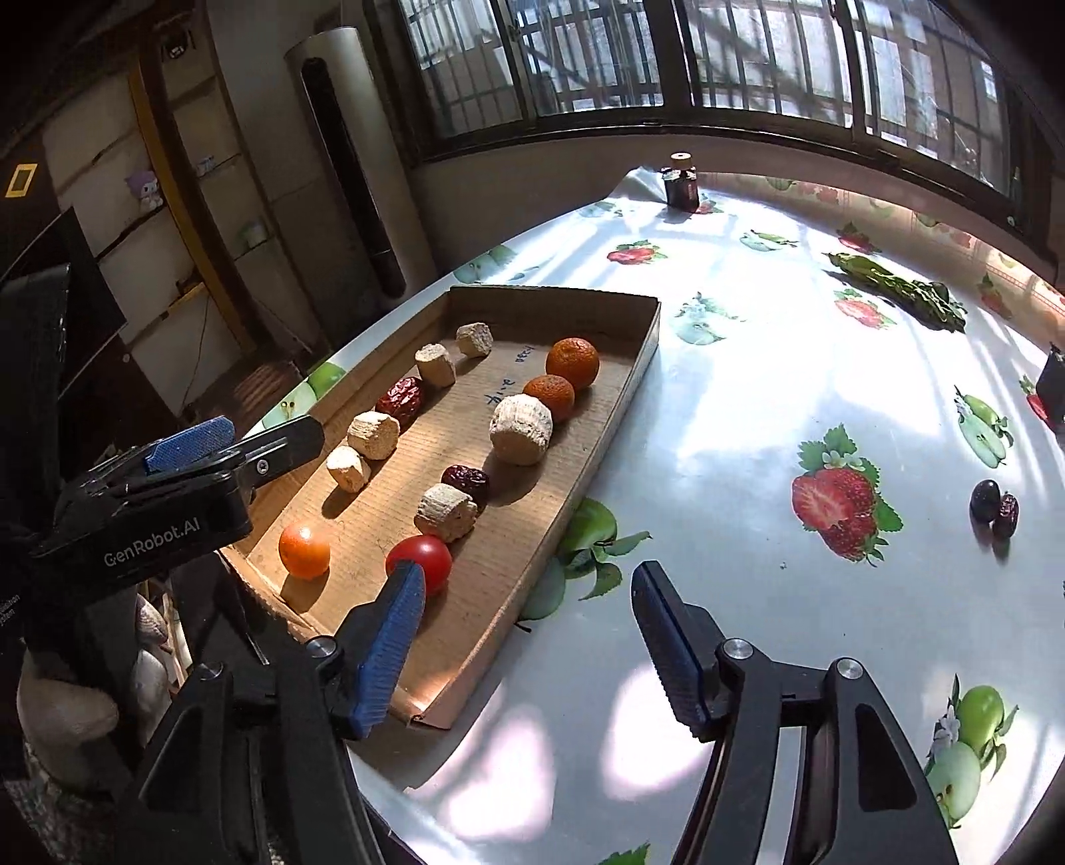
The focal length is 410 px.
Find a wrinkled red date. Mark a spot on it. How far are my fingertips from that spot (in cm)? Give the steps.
Where the fingertips would meet: pixel (529, 572), depth: about 12.9 cm
Wrinkled red date: pixel (467, 478), depth: about 21.5 cm
Ahead = object depth - fingertip depth = 21.5 - 12.9 = 8.6 cm
Right of the fingertips: about -3.2 cm
Down from the fingertips: about -2.6 cm
Straight-line distance = sqrt(ahead^2 + right^2 + down^2) = sqrt(8.6^2 + (-3.2)^2 + (-2.6)^2) = 9.5 cm
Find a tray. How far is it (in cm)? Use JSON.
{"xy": [512, 541], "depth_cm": 20.3}
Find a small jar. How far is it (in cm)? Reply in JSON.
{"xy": [678, 175], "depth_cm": 51.2}
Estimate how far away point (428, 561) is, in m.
0.179
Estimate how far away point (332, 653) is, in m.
0.071
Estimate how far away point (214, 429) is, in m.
0.177
